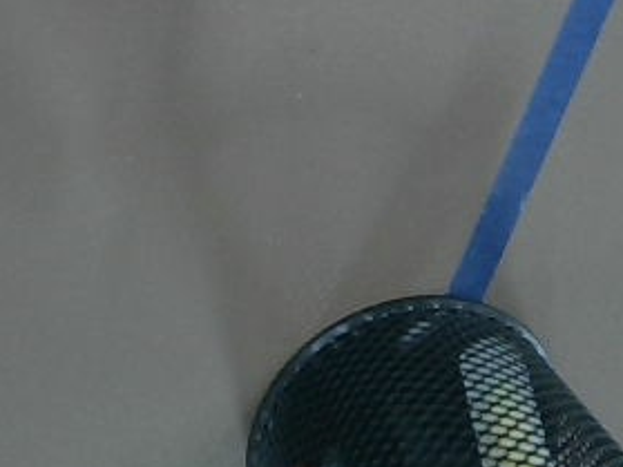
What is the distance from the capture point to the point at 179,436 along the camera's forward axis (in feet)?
0.820

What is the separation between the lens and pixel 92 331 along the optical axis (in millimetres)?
233

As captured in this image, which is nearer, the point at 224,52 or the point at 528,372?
the point at 224,52

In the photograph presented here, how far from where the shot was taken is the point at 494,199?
0.245 metres

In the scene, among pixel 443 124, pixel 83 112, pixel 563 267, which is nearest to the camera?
pixel 83 112

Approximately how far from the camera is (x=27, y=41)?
205 millimetres

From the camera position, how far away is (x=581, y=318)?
0.867 feet

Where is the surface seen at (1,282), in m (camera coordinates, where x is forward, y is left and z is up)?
(0.224, 0.067, -0.010)

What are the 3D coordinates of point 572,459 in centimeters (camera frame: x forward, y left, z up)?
(21.0, -5.3, -4.5)

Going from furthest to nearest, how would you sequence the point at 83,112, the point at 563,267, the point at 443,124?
the point at 563,267 > the point at 443,124 > the point at 83,112

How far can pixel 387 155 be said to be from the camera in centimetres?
23.3

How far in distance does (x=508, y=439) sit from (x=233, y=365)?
6.8 centimetres

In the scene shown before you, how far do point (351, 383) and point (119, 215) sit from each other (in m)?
0.064

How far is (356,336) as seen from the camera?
24.4 centimetres

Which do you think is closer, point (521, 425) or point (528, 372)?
point (521, 425)

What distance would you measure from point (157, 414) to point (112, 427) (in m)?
0.011

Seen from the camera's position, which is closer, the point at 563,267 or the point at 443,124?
the point at 443,124

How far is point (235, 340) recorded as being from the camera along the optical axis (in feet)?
0.798

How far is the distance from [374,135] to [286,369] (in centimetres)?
6.0

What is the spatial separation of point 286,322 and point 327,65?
0.205 ft

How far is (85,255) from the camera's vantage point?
0.226 metres

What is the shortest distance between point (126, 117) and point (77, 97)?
0.43 inches

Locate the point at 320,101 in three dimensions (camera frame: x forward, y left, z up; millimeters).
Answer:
(224, -2, 29)
